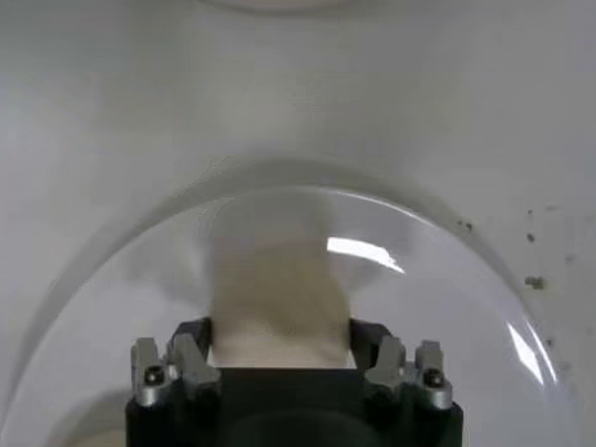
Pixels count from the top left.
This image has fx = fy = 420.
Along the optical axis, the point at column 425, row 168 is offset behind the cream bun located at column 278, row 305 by 4.4 cm.
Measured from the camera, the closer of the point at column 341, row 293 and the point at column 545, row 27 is the point at column 341, row 293.
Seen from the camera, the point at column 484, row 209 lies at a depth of 29.9 cm.
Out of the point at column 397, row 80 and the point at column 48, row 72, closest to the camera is the point at column 48, row 72.
